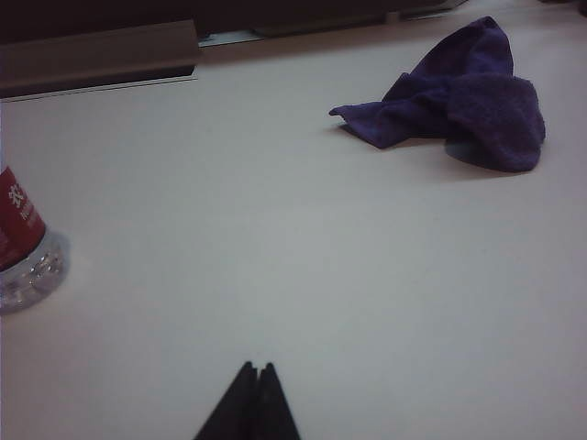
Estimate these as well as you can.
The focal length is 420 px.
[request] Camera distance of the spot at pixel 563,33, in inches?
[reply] Approx. 22.7in.
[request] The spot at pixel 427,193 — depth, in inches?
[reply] Approx. 13.0in.
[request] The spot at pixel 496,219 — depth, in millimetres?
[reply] Approx. 298mm.
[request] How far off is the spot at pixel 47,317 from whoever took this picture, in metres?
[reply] Approx. 0.273m.
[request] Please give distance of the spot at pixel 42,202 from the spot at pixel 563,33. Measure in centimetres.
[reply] Approx. 67.6cm.
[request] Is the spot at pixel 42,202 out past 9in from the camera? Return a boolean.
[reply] True
